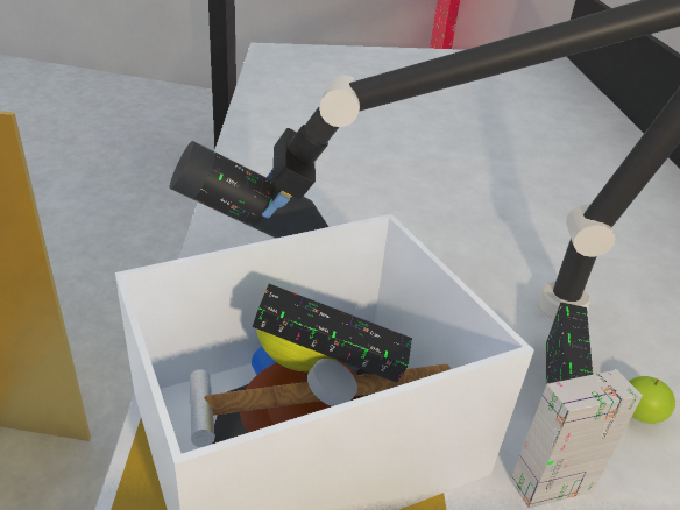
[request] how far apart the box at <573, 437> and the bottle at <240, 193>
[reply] About 58.5 cm.
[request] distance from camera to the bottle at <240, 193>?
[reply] About 100.1 cm.
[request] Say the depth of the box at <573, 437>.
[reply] About 73.0 cm.
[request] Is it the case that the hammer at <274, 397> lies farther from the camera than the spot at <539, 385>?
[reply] Nope.
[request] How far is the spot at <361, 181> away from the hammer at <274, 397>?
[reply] About 79.3 cm.
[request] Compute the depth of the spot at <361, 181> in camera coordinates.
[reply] About 145.3 cm.
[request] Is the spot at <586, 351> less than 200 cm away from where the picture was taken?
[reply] Yep.
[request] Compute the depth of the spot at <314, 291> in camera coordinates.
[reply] About 92.2 cm.
